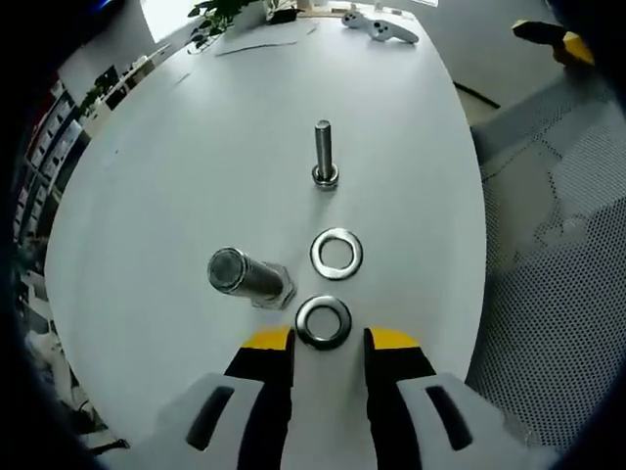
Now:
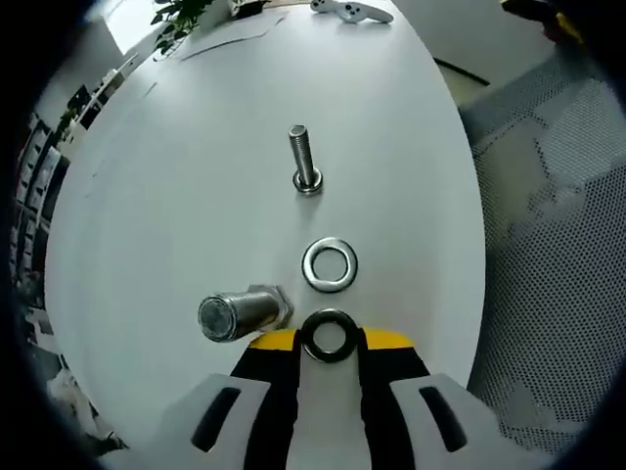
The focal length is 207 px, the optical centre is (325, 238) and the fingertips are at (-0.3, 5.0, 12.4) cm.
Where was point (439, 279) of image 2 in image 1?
[440, 283]
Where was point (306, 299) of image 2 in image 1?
[309, 282]
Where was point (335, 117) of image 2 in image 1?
[355, 123]
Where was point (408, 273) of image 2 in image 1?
[410, 273]
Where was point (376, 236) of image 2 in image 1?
[383, 234]
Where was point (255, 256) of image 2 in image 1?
[266, 237]
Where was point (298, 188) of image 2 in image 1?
[316, 180]
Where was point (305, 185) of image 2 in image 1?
[322, 178]
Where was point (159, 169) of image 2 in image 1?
[182, 152]
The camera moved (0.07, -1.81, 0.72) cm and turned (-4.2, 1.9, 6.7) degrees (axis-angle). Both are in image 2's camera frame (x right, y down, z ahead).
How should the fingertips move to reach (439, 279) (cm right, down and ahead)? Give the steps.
Match in image 1: (440, 283)
Lens distortion: too large to triangulate
Depth: about 13.1 cm
Right of the camera: about 8.2 cm
Down from the camera: about 3.0 cm
Offset = (right, down, depth) - fingertips = (8.2, 3.0, 13.1) - (-0.3, 5.0, 12.4) = (8.5, -2.0, 0.7) cm
Between the fingers? no
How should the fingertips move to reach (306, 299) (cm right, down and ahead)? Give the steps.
Match in image 1: (309, 282)
Lens distortion: small
With the camera's turn undone = (309, 282) rotated by (4.2, -1.9, -6.7) degrees = (307, 268)
Shift in y = 268 - 299 = -31 px
Pixels from centre = 268 - 238 = 30 px
Depth = (focal length * move down - pixels from centre * move ahead) / shift = (207 * (-1.81) - 30 * 0.72) / (-31) = (-374.67 - 21.6) / (-31) = -396.27 / (-31) = 12.8 cm
Right of the camera = (x - centre x) * depth / focal length = (306 - 325) * 12.8 / 207 = -1.2 cm
Down from the camera = (y - centre y) * depth / focal length = (299 - 238) * 12.8 / 207 = 3.8 cm
Offset = (right, down, depth) - fingertips = (-1.2, 3.8, 12.8) - (-0.3, 5.0, 12.4) = (-0.9, -1.2, 0.4) cm
Between the fingers? maybe
